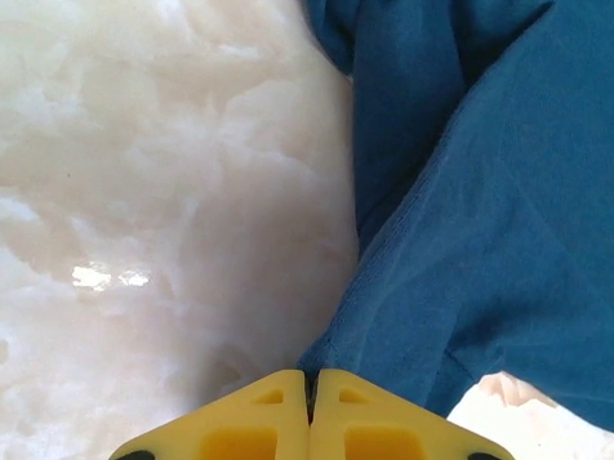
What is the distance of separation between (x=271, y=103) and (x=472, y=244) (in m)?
0.10

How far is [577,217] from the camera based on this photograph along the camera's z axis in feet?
0.80

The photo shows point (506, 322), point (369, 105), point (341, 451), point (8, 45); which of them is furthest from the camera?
point (506, 322)

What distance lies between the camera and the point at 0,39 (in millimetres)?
139

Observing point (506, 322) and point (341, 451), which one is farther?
point (506, 322)

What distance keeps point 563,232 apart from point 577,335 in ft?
0.16

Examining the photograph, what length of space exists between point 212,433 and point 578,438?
24.5 centimetres

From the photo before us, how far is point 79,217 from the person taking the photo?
0.15 meters

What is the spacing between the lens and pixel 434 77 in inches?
7.17

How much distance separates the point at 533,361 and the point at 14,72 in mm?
219

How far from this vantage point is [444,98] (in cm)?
18.5

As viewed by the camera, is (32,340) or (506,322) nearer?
(32,340)

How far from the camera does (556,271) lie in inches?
8.75

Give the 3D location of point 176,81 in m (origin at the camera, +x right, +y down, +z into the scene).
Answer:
(-0.042, -0.048, 0.162)

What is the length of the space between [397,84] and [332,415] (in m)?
0.13

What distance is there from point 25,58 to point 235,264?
0.09 meters

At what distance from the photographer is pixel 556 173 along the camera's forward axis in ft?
0.78

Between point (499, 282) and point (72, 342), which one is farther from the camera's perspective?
point (499, 282)

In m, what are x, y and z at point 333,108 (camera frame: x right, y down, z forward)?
(0.010, -0.045, 0.189)

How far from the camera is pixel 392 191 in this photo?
0.19 m

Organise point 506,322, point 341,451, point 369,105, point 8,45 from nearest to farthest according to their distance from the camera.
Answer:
point 341,451 < point 8,45 < point 369,105 < point 506,322

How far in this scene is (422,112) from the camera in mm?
182

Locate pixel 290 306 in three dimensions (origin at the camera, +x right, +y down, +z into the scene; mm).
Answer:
(-6, 27, 180)
